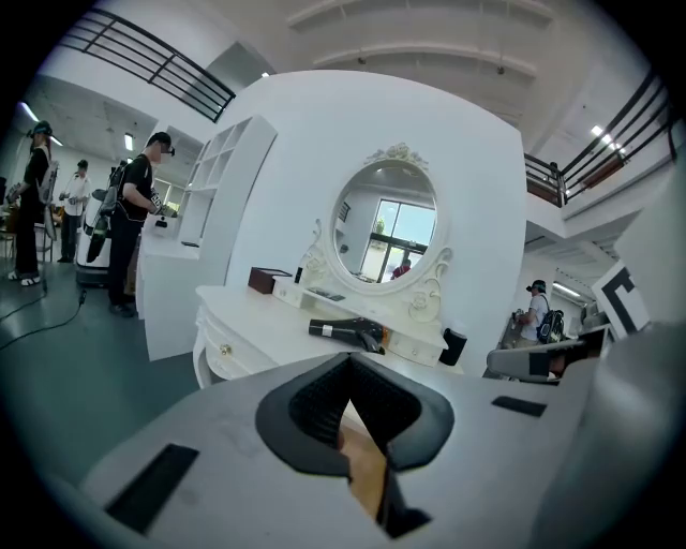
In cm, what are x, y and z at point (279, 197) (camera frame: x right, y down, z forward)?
(-43.8, -49.8, 95.1)

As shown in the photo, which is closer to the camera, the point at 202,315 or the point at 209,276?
the point at 202,315

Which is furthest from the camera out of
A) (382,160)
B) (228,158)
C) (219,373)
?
(228,158)

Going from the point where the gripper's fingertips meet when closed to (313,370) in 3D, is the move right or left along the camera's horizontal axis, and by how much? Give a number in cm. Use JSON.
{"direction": "left", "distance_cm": 2.6}

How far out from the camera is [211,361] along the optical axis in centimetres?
42.9

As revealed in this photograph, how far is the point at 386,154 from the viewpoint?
64.4 centimetres

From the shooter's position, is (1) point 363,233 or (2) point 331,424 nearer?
(2) point 331,424

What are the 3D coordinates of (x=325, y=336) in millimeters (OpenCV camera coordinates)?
(-64, 185, 467)

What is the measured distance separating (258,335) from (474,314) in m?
0.763

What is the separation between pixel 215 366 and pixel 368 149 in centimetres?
117.5

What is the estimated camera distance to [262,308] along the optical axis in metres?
0.554

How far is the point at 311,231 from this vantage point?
32.84 inches

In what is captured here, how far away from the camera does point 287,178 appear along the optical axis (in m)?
0.937

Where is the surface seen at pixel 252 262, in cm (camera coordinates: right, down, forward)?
(-63.7, -8.4, 100.4)

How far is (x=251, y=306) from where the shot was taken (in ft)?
1.758

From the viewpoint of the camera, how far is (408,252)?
2.130 feet

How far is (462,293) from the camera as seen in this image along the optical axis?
1.867ft

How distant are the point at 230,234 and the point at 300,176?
67.4cm

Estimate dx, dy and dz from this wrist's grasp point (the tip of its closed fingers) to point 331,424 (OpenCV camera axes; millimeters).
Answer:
(-18, 42, -28)

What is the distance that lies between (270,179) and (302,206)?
1.428 ft

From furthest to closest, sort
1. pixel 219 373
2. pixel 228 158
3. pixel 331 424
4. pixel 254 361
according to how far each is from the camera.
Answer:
pixel 228 158 → pixel 219 373 → pixel 254 361 → pixel 331 424

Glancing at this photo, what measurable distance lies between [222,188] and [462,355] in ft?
5.415

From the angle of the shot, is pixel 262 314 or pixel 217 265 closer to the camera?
pixel 262 314

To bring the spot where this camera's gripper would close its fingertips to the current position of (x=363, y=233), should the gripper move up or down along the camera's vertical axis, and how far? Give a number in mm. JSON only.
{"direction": "up", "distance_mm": 244}

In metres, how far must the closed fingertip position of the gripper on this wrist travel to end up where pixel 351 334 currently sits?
0.365

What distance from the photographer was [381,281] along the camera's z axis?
2.216 feet

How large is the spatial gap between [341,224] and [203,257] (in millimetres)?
984
